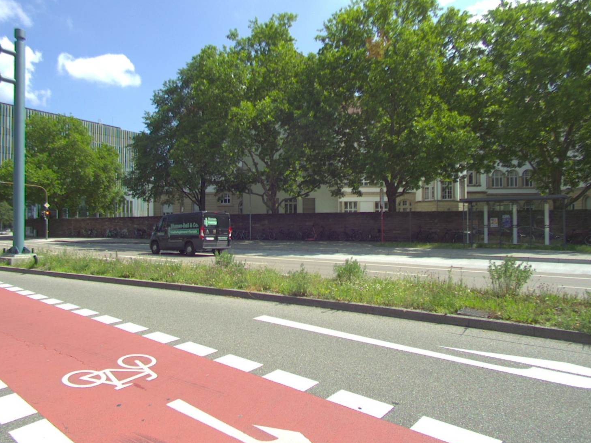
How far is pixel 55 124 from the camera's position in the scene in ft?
164

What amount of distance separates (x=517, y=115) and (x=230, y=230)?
1713cm

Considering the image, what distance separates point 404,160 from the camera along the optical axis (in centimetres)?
2608

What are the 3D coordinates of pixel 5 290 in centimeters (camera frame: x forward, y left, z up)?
(822, 619, -143)

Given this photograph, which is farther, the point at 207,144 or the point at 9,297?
the point at 207,144

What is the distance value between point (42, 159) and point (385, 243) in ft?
142

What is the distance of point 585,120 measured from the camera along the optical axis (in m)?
28.2

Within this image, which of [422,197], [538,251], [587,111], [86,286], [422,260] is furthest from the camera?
[422,197]

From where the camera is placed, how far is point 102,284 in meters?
8.97

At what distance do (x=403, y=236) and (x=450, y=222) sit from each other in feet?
10.8

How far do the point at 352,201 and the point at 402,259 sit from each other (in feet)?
136

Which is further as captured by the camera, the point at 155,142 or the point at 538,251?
the point at 155,142

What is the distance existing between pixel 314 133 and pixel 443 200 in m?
36.4

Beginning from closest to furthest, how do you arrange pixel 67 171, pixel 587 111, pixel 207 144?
pixel 587 111 → pixel 207 144 → pixel 67 171

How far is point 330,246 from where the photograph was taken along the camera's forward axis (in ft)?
87.0

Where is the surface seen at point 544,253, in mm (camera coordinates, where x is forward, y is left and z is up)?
(18945, -10961, -1361)

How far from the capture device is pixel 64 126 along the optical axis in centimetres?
5144

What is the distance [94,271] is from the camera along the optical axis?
10.1 m

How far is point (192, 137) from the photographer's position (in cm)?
3136

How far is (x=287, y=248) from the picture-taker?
2527 cm

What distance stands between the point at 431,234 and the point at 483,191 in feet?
116

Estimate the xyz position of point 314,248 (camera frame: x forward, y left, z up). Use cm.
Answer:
(2485, -113, -161)
